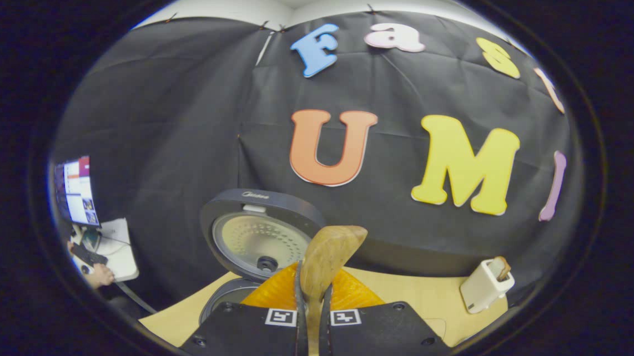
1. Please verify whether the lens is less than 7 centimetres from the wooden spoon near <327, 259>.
No
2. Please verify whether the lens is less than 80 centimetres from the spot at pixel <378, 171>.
Yes
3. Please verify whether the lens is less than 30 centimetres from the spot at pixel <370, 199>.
No
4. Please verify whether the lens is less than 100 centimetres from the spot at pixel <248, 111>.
Yes
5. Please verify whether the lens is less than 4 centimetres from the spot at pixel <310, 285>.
No
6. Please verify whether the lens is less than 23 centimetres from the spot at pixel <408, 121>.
No
